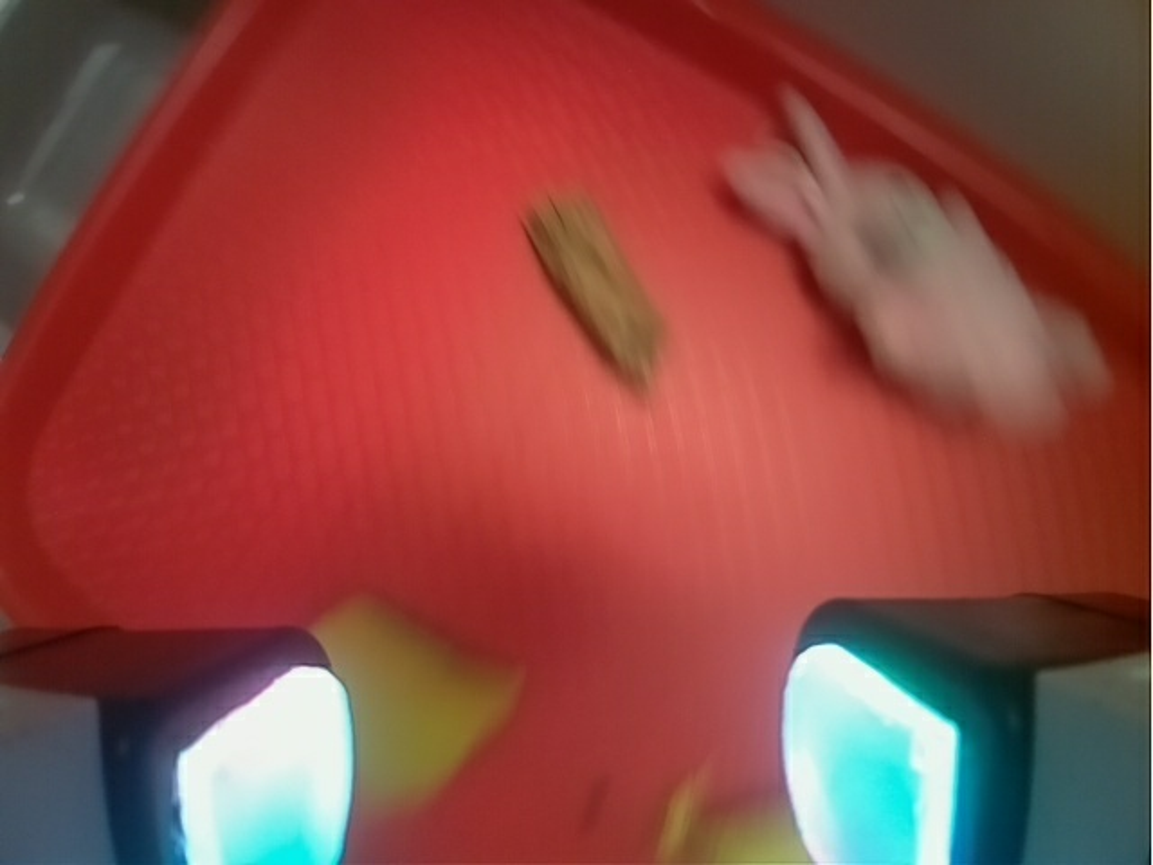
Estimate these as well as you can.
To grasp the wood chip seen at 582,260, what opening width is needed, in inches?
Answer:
0.8 inches
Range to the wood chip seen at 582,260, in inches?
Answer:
6.9 inches
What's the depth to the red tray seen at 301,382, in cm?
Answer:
19.6 centimeters
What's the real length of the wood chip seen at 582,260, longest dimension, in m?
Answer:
0.063 meters
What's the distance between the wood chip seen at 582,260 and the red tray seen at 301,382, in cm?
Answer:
10.0 centimeters
